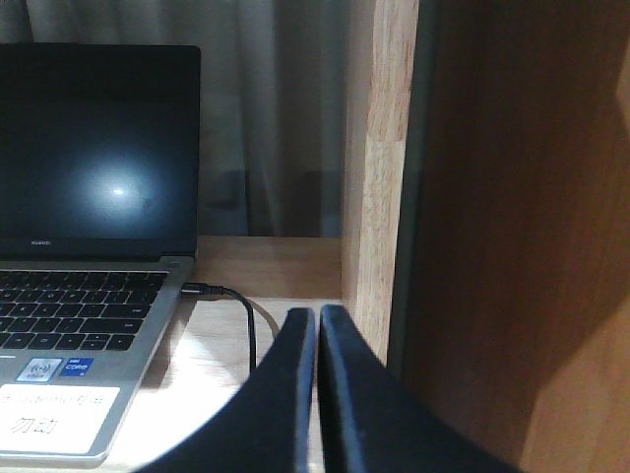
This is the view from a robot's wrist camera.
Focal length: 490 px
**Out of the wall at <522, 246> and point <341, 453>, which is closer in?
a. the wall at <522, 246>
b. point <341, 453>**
b. point <341, 453>

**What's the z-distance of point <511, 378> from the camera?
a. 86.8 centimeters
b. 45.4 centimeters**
b. 45.4 centimeters

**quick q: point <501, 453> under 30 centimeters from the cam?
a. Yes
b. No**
b. No

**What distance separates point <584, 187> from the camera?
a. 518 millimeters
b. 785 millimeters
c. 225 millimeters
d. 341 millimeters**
d. 341 millimeters

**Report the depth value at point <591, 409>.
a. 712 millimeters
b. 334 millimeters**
b. 334 millimeters

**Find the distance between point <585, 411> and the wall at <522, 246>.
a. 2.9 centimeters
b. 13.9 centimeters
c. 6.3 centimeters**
b. 13.9 centimeters

